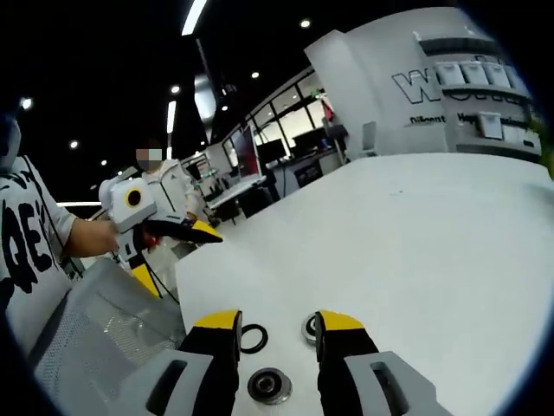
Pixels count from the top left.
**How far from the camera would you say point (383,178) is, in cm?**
57.0

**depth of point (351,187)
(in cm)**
59.5

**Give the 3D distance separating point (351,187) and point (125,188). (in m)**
0.624

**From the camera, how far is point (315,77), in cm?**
245.3

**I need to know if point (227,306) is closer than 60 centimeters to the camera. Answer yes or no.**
yes

